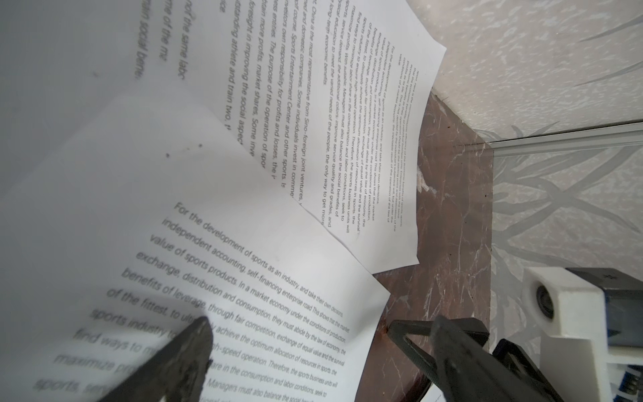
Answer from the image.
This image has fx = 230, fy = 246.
Query: how far do the fingers have to go forward to get to the sheet located at (313, 76)
A rough figure will do.
Result: 0.09 m
Query: How much should the claw move across and up or down to aim at the sheet located at (313, 76)? A rough figure will do.
Result: 0.00 m to the left and 0.09 m up
